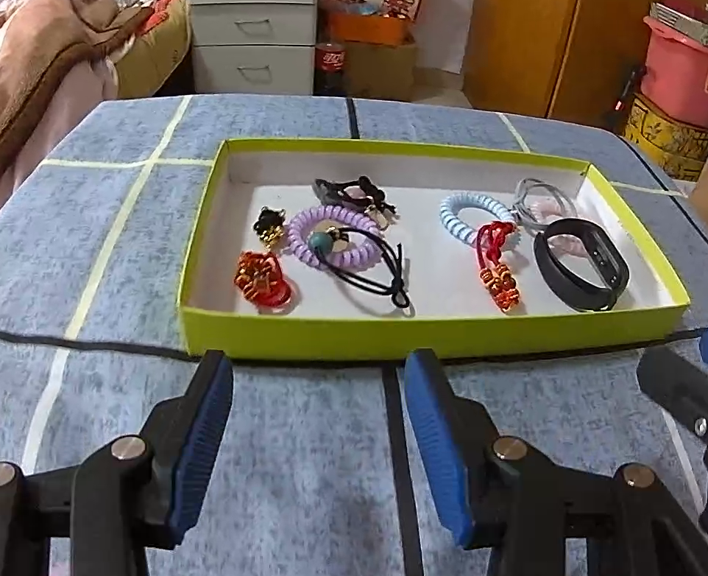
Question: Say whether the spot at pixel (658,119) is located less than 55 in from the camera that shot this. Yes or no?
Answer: Yes

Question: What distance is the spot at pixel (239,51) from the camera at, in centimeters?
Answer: 120.9 cm

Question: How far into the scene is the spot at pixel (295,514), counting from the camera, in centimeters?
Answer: 15.8 cm

